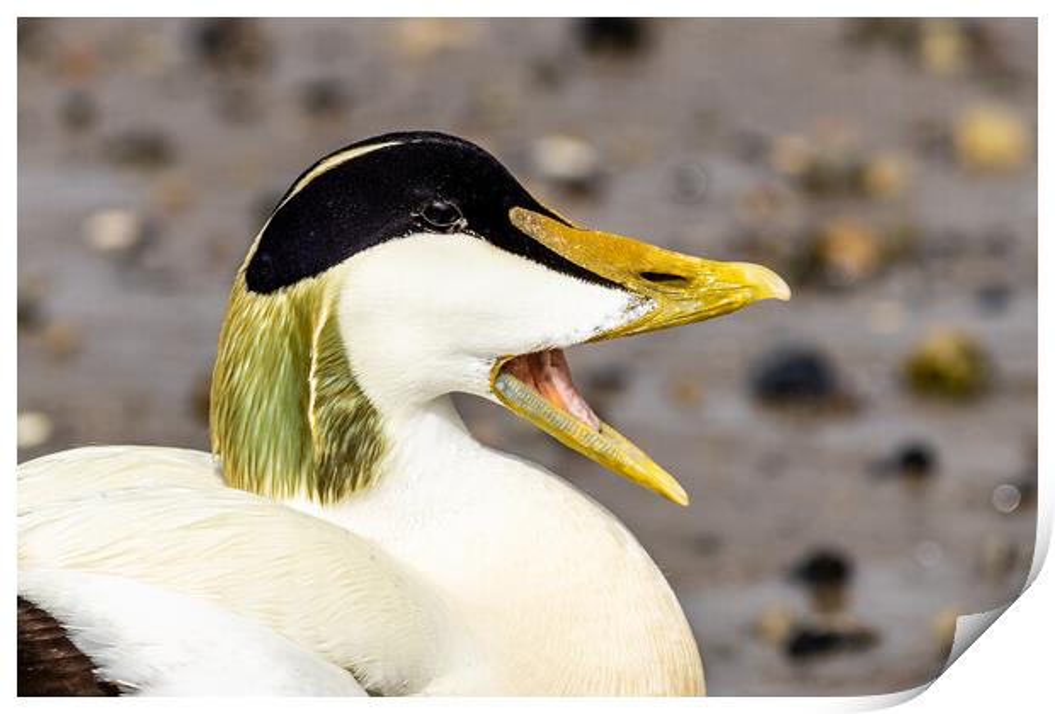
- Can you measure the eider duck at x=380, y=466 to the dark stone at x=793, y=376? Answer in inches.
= 7.1
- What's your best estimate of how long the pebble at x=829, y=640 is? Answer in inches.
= 1.0
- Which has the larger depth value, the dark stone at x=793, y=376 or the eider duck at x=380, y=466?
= dark stone
